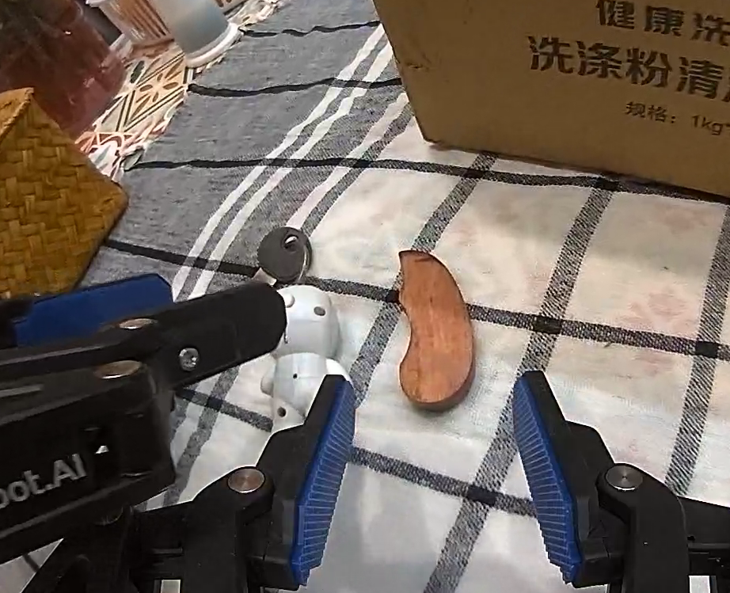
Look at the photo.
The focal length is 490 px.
the surface at (x=83, y=129) depth value (cm):
36.9
3D distance between the surface at (x=83, y=129) and the surface at (x=431, y=14) (cm):
37.0
camera-to-surface at (x=431, y=14) distance (cm):
13.2
Distance (the surface at (x=316, y=317), the surface at (x=69, y=365)) (cm):
8.8
camera range to the surface at (x=196, y=168) (cm):
25.6
